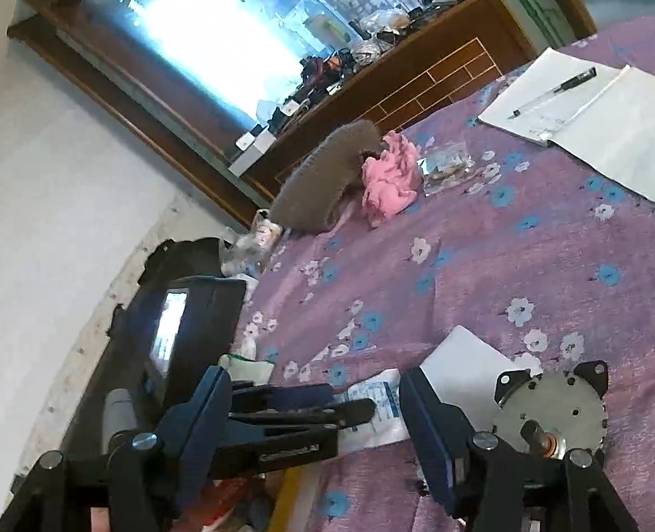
[request] From where this photo was taken, how far away is the metal motor @ (553, 408) in cm?
[reply] approximately 12.1 centimetres
[request] Please give distance of the metal motor @ (553, 408) from the pack @ (380, 408). (Unit: cm)
[reply] approximately 13.1 centimetres
[request] Is the surface at (526, 412) at a shallower depth than the pack @ (380, 408)? Return a boolean.
[reply] true
[request] Estimate depth: the surface at (61, 410). (Unit: cm)
[reply] approximately 99.2 centimetres
